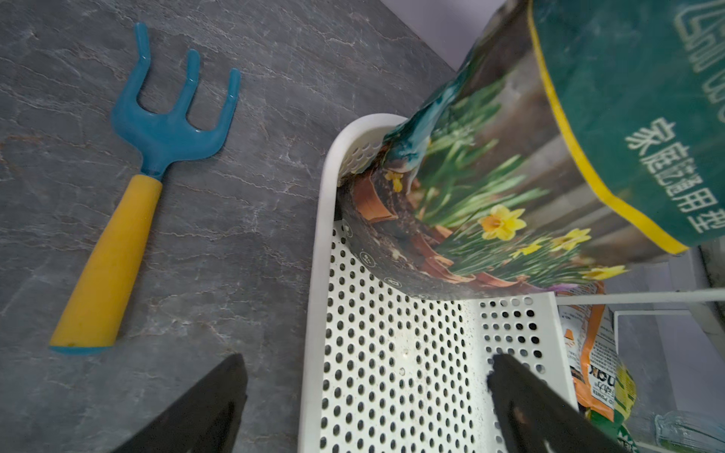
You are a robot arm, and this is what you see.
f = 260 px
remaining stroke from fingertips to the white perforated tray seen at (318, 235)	6.7 centimeters
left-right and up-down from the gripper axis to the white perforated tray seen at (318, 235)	2.8 centimeters to the left, 1.5 centimeters up
